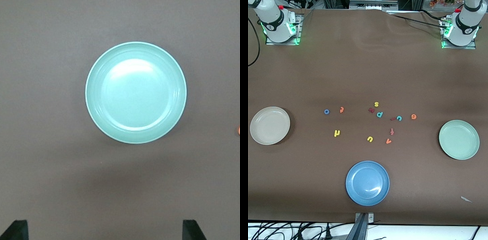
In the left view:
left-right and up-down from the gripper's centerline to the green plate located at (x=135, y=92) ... 3.4 cm to the right; 9.9 cm up
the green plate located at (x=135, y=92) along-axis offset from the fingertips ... 37.0 cm
